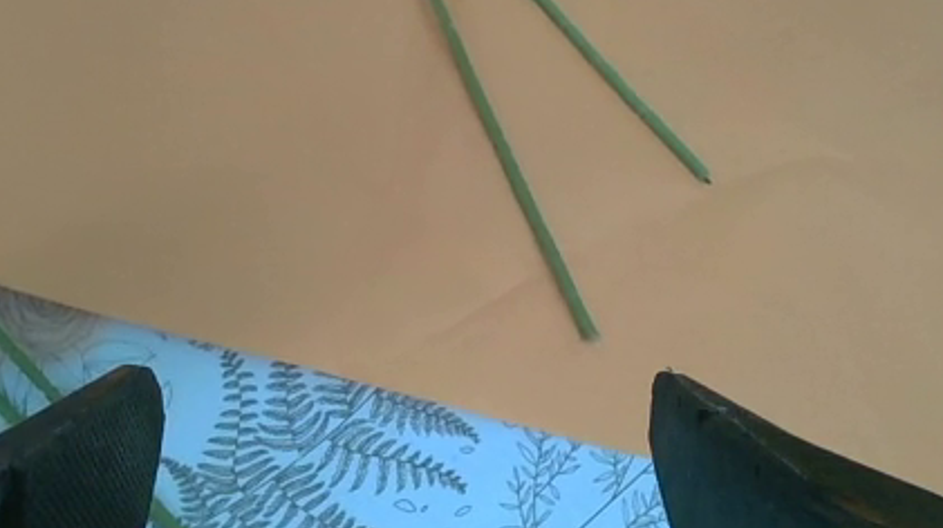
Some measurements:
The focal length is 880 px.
1. right or left: gripper position relative to the green stem at pixel (516, 175) in the photo?
Options: right | left
left
2. With the green stem at pixel (516, 175) as the goal, is the required motion of the paper at pixel (57, 19) to the left or to the right in the image?
Options: left | right
right
3. Direction in the image for moving the green stem at pixel (516, 175) to the paper at pixel (57, 19)? Answer up or down.
Options: up | down
up
